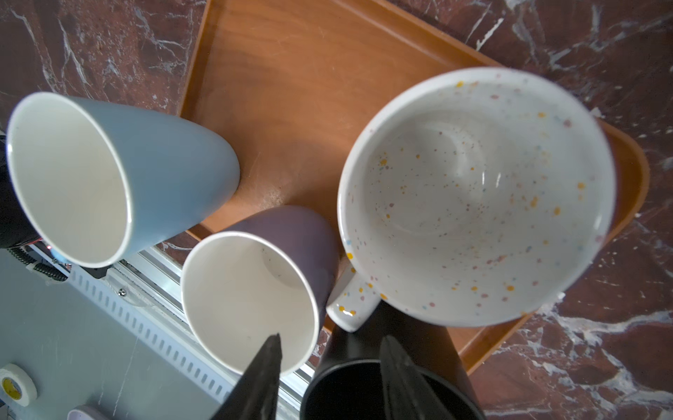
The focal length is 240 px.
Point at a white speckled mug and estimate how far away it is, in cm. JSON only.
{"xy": [477, 184], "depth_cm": 15.6}
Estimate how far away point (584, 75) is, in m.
0.143
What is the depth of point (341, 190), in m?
0.095
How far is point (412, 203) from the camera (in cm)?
17.4
